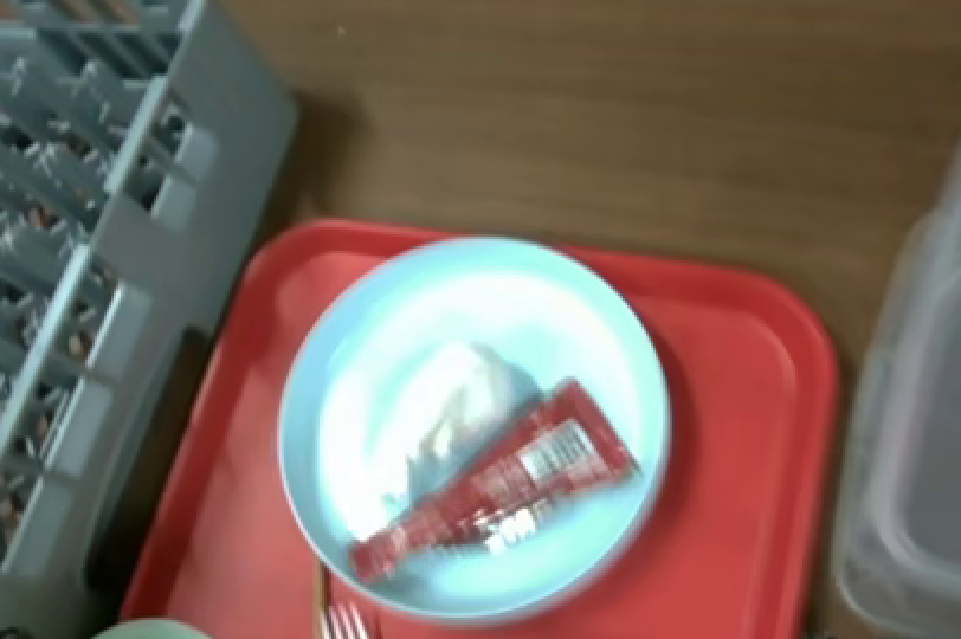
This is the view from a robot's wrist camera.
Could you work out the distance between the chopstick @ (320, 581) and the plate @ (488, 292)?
Roughly 163 millimeters

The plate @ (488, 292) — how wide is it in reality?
Roughly 183 millimeters

